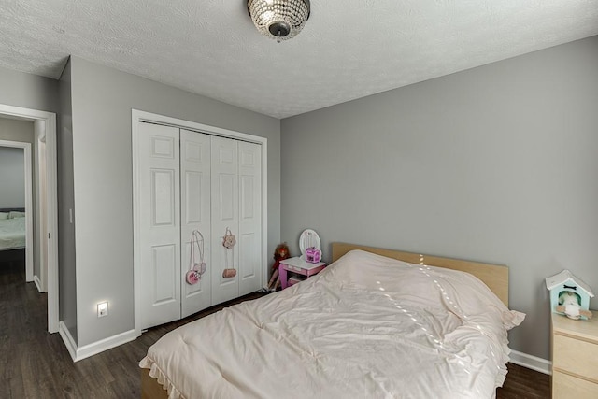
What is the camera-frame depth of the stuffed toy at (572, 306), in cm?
179.9
